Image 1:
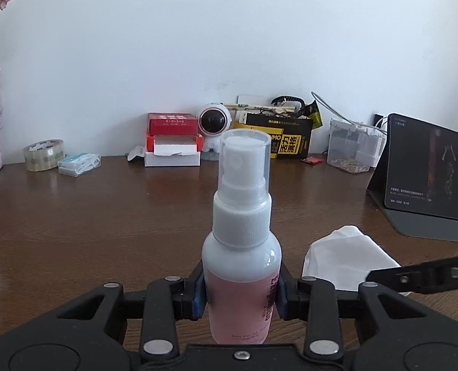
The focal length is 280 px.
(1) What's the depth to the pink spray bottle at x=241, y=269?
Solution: 0.10 metres
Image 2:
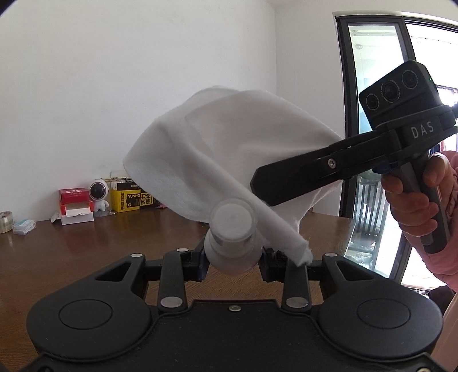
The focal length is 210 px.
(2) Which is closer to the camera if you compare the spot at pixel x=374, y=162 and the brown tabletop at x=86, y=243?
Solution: the spot at pixel x=374, y=162
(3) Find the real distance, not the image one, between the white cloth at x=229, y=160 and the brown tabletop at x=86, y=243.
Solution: 0.50 metres
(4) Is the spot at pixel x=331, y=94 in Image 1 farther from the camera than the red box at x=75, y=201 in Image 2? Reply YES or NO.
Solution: YES
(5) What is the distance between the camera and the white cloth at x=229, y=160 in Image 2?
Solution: 0.10 metres
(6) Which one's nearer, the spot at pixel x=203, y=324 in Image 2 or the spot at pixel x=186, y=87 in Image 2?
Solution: the spot at pixel x=203, y=324 in Image 2
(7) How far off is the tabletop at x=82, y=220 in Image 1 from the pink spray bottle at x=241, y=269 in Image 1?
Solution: 0.32 metres
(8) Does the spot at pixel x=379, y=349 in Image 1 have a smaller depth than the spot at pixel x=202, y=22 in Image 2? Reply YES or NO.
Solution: YES
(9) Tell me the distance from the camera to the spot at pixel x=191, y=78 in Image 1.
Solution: 0.63 metres
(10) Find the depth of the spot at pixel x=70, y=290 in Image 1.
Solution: 0.22 metres
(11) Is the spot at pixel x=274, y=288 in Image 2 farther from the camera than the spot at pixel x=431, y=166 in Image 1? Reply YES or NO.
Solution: NO
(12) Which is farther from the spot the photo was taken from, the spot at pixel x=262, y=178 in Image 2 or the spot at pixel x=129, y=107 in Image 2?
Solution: the spot at pixel x=129, y=107 in Image 2
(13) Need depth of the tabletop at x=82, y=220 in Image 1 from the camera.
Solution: 0.34 metres
